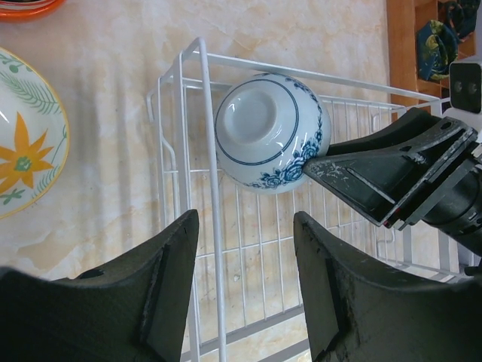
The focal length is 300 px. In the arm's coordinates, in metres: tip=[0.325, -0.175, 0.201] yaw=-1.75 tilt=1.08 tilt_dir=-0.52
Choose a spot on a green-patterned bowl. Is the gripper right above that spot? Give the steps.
Green-patterned bowl: at (34, 124)
Going straight down, the gripper lands at: (154, 216)
Offset right in the image ≈ -0.107 m
Offset up in the image ≈ 0.073 m
Image right, in the arm's axes = (cos(yaw), sin(yaw)) = (cos(-1.75), sin(-1.75)) = (-0.178, -0.984)
Image up, in the arm's axes = (-sin(yaw), cos(yaw)) = (0.984, -0.178)
Move = offset right × image right + offset up × image up = -0.107 × (-0.178, -0.984) + 0.073 × (0.984, -0.178) = (0.091, 0.092) m
Target = tip + move = (0.325, -0.175) + (0.091, 0.092) = (0.416, -0.083) m
Length of the move = √(0.091² + 0.092²) = 0.129 m
Lined up (within 0.02 m)? 0.129 ≥ 0.02, so no
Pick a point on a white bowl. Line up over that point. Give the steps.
White bowl: at (273, 126)
Going straight down, the gripper lands at: (154, 216)
Offset right in the image ≈ 0.055 m
Offset up in the image ≈ 0.070 m
Image right, in the arm's axes = (cos(yaw), sin(yaw)) = (cos(-1.75), sin(-1.75)) = (-0.178, -0.984)
Image up, in the arm's axes = (-sin(yaw), cos(yaw)) = (0.984, -0.178)
Move = offset right × image right + offset up × image up = 0.055 × (-0.178, -0.984) + 0.070 × (0.984, -0.178) = (0.059, -0.067) m
Target = tip + move = (0.325, -0.175) + (0.059, -0.067) = (0.384, -0.242) m
Length of the move = √(0.059² + (-0.067)²) = 0.089 m
Already lined up (within 0.02 m)? 0.089 ≥ 0.02, so no
